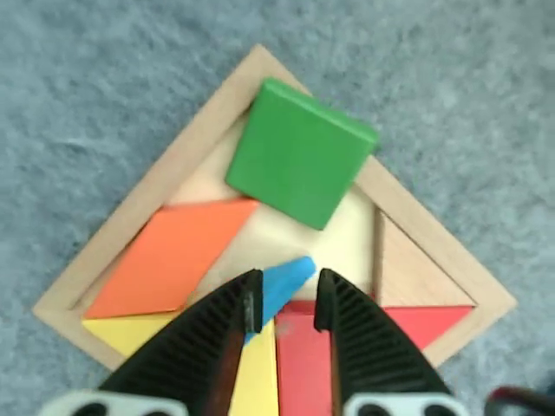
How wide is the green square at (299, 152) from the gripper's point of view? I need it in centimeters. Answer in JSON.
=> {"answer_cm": 3.6}
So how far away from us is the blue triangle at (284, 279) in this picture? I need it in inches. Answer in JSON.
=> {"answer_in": 5.0}
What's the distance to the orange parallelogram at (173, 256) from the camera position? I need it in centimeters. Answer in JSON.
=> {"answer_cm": 13.1}
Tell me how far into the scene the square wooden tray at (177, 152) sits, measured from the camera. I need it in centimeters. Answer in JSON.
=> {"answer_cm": 12.2}
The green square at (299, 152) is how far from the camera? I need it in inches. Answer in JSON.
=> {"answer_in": 4.5}
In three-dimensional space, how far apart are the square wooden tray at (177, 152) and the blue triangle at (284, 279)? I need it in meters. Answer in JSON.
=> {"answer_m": 0.053}
